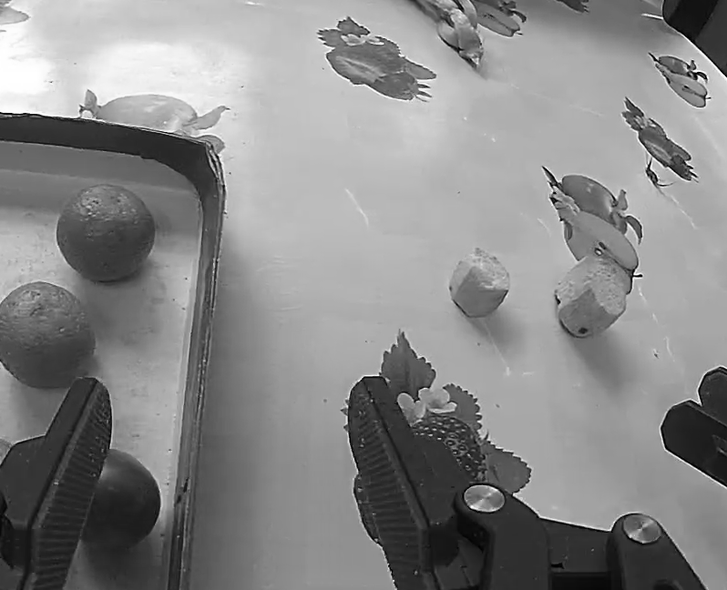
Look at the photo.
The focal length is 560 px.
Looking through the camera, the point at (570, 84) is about 42.0 cm away.
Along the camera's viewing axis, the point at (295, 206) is 25.1 cm out.
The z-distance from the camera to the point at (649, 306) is 29.8 cm.
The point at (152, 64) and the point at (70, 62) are 4.7 cm apart.
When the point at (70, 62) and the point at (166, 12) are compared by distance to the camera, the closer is the point at (70, 62).
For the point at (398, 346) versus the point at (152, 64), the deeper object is the point at (152, 64).
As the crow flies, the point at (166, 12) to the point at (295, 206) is 17.9 cm.
